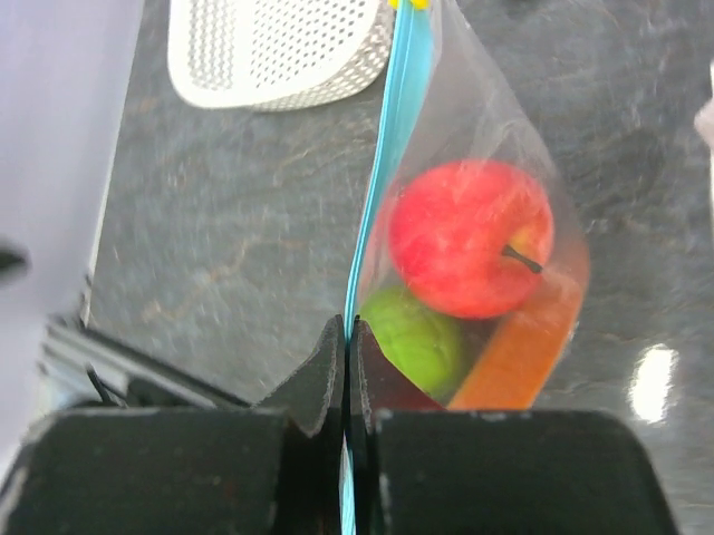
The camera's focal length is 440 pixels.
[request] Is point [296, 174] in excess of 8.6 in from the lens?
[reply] Yes
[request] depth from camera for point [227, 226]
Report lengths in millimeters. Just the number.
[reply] 509
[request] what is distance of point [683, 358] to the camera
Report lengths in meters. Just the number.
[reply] 0.303
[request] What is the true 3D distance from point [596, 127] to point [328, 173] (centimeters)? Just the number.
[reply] 24.3
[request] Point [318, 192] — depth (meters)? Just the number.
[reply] 0.454
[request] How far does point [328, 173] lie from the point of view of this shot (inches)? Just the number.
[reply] 17.7
